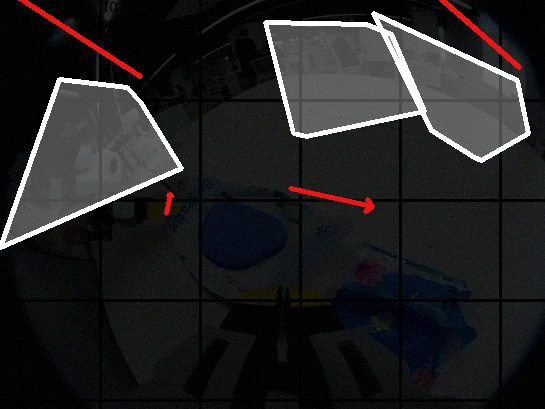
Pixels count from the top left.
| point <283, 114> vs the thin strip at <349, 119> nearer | the thin strip at <349, 119> |
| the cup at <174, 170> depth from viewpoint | 224 mm |
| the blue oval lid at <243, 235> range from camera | 183 mm |
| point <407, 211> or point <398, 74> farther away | point <398, 74> |
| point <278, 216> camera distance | 191 mm |
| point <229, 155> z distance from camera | 327 mm |
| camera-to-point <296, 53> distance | 2479 mm |
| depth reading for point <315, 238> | 154 mm |
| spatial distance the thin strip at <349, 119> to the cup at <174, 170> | 339 mm |
